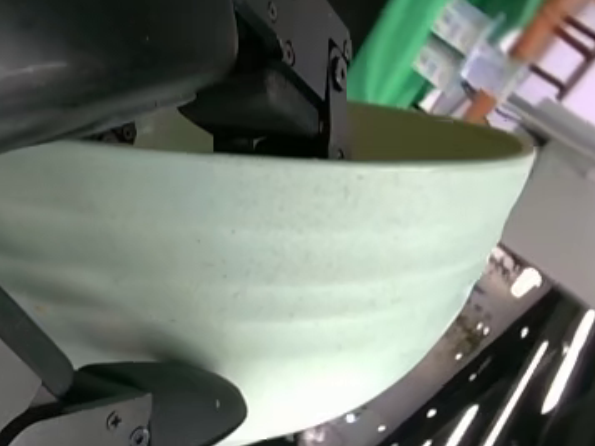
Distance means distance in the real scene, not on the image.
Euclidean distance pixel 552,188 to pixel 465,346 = 5.32 m.
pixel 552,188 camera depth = 1.24 m.
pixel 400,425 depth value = 6.31 m.
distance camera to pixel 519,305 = 6.11 m.
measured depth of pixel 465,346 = 6.28 m.
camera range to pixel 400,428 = 6.30 m.
